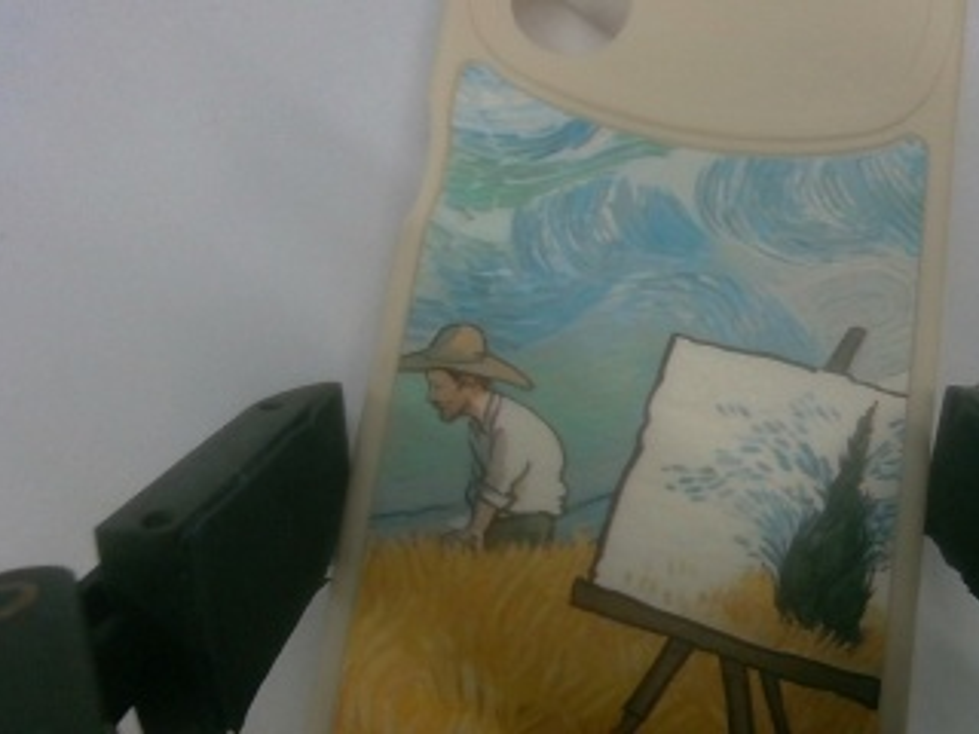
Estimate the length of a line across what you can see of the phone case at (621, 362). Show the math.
Real span ≈ 8.0 cm
Edges: (380, 344), (932, 387)
Span in pixels = √((932 - 380)² + (387 - 344)²) = 554 px
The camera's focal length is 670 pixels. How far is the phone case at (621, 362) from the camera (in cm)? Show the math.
Distance from the camera = focal length · real span / span in pixels = 670 · 8.0 / 554 = 9.7 cm
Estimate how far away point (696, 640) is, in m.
0.09
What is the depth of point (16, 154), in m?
0.11
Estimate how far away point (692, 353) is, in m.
0.09
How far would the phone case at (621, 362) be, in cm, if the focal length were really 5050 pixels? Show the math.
Distance from the camera = focal length · real span / span in pixels = 5050 · 8.0 / 554 = 72.9 cm
